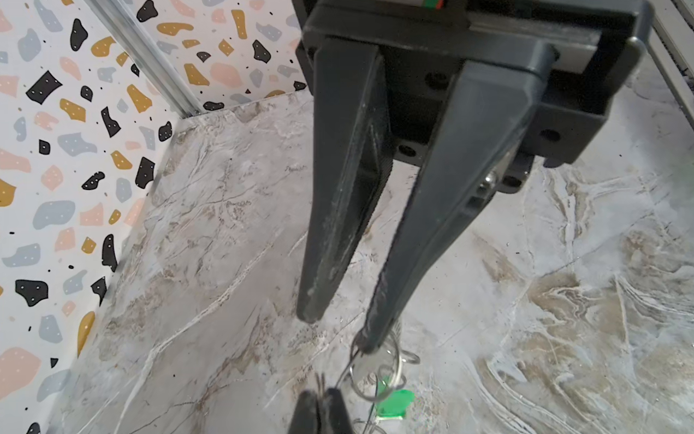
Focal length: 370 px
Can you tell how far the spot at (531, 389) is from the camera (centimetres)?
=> 31.8 centimetres
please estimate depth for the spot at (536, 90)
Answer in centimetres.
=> 9.5 centimetres
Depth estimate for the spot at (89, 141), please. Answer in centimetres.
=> 53.6 centimetres
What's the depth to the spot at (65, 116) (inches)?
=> 19.8 inches
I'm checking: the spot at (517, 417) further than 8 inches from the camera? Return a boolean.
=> true
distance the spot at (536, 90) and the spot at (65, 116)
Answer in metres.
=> 0.629 metres
